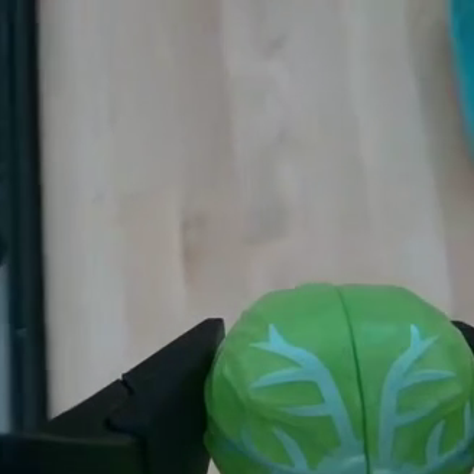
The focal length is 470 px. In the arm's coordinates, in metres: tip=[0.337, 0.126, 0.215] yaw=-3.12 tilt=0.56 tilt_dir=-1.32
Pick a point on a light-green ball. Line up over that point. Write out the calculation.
Light-green ball: pixel (347, 398)
Where the gripper would land: (341, 346)
Error right in the picture ≈ 0.003 m
Error up in the picture ≈ -0.009 m
Picture right, in the arm's axes = (cos(yaw), sin(yaw)) = (cos(-3.12), sin(-3.12)) = (-1.000, -0.022)
Picture up, in the arm's axes = (-sin(yaw), cos(yaw)) = (0.022, -1.000)
Move = error right × picture right + error up × picture up = 0.003 × (-1.000, -0.022) + (-0.009) × (0.022, -1.000) = (-0.003, 0.009) m
New position = tip + move = (0.337, 0.126) + (-0.003, 0.009) = (0.334, 0.135) m
Length of the move = √((-0.003)² + 0.009²) = 0.009 m
Lined up already (within 0.02 m)? 0.009 < 0.02, so yes
